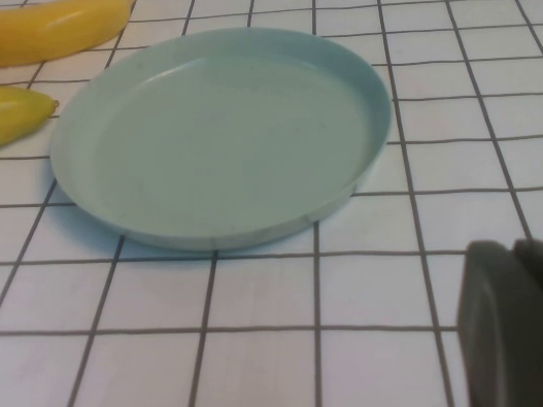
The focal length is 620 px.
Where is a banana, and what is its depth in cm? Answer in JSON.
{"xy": [53, 30], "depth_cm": 44.5}
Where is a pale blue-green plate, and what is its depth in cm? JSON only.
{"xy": [227, 138], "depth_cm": 36.9}
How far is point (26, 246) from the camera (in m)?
0.321
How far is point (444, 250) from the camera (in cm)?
29.3
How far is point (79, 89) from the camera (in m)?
0.428
